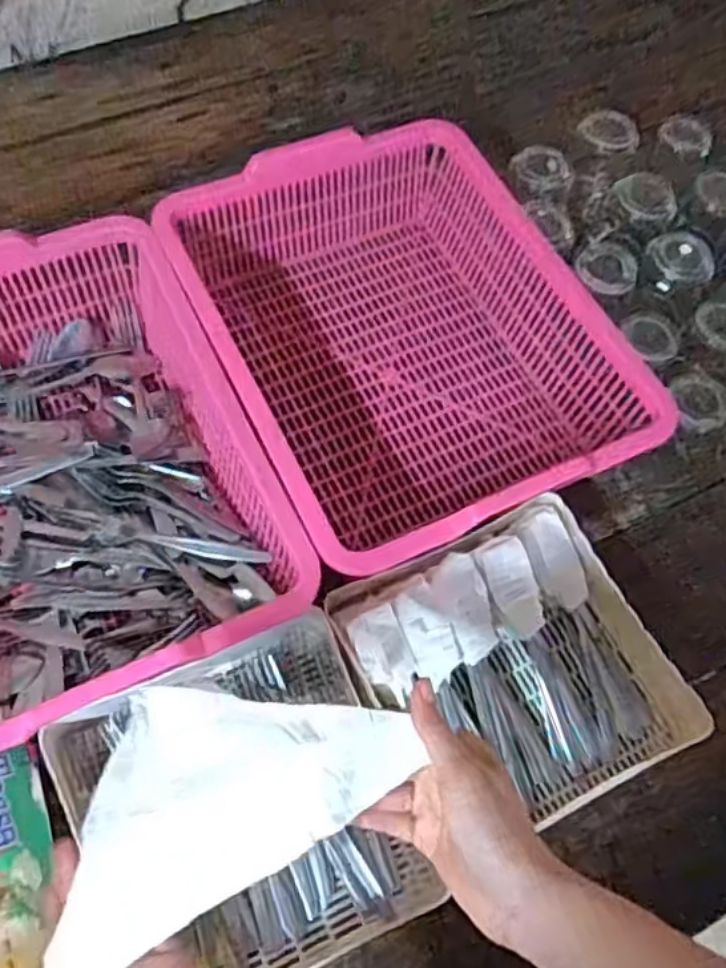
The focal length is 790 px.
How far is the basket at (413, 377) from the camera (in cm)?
70.3
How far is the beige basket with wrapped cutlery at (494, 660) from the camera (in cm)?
59.8
